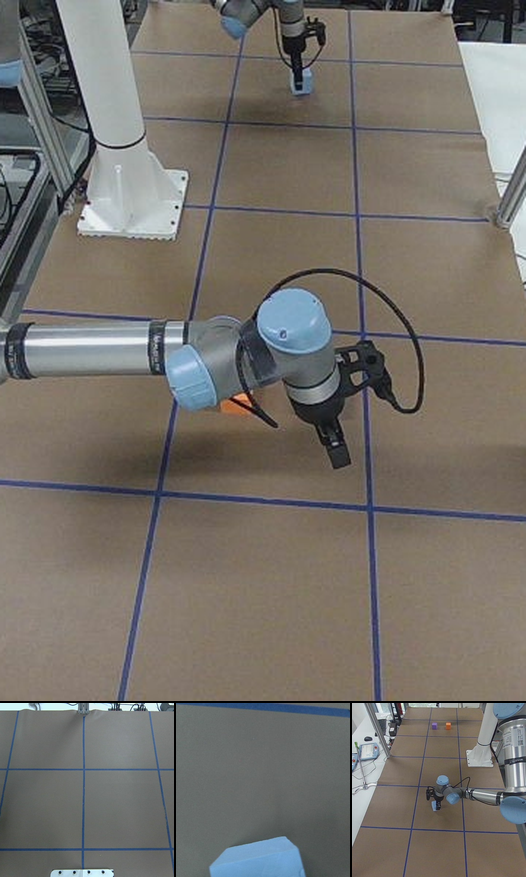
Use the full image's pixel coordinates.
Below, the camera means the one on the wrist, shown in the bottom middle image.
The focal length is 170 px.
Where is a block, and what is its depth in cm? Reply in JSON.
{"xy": [258, 860], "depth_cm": 11.4}
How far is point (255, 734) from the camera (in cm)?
19.3
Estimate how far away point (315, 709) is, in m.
0.192
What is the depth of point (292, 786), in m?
0.183
